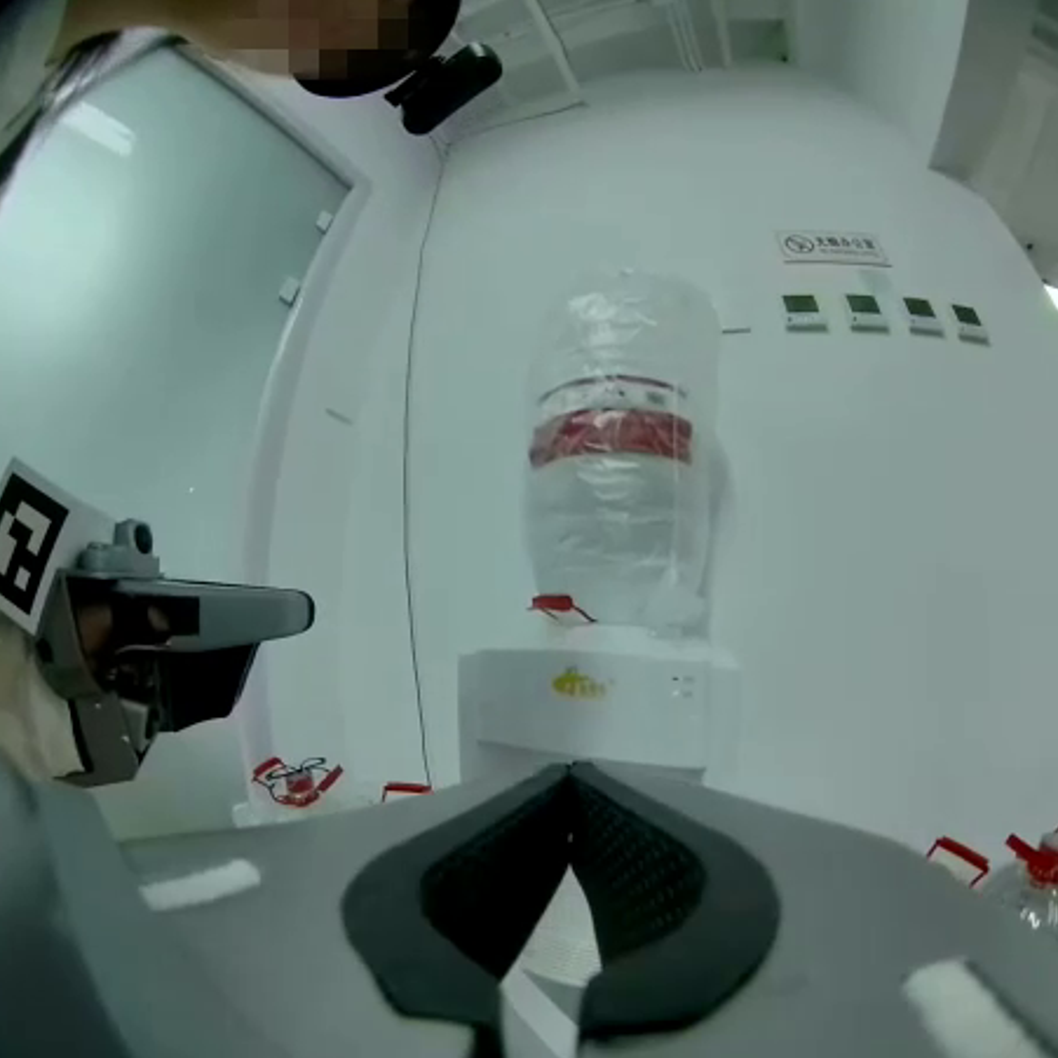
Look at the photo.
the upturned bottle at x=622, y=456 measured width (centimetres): 23.3
